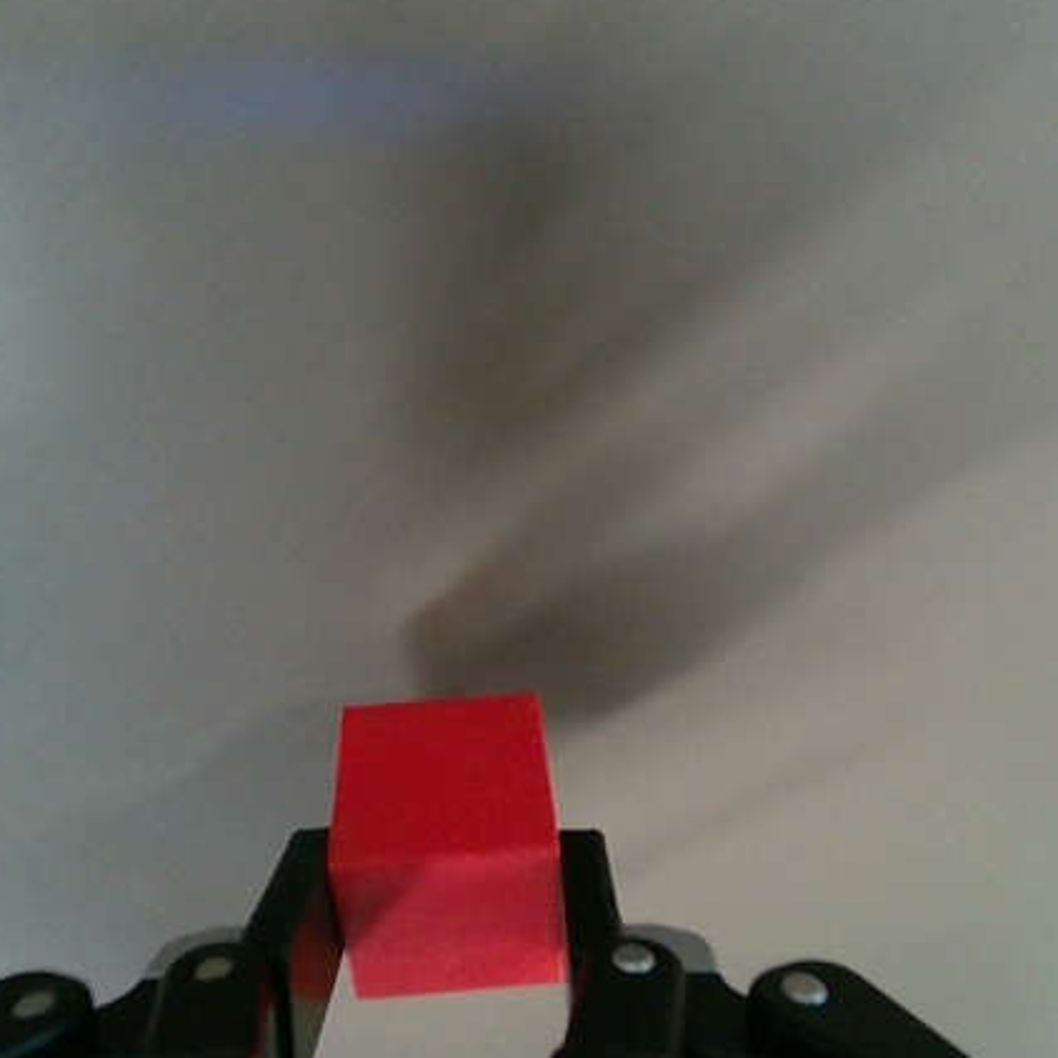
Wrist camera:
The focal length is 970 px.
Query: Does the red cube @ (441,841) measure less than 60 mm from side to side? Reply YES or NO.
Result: YES.
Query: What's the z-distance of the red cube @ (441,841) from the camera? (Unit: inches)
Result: Around 5.6 in.
